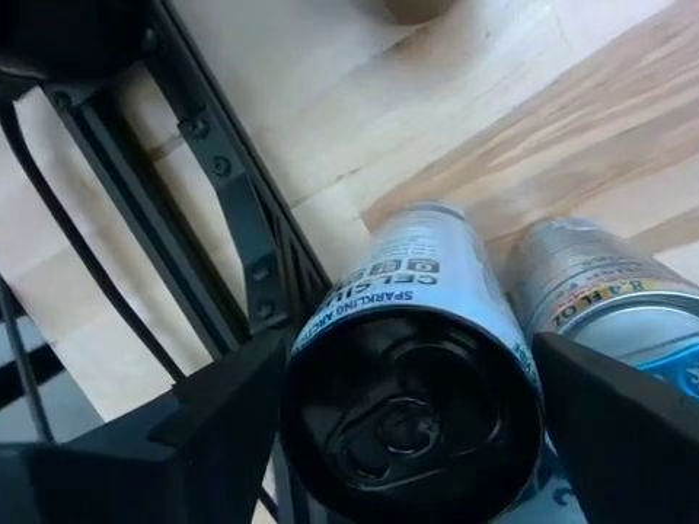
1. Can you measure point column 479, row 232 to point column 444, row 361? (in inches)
roughly 6.4in
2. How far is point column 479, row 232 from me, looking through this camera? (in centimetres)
roughly 24.2cm
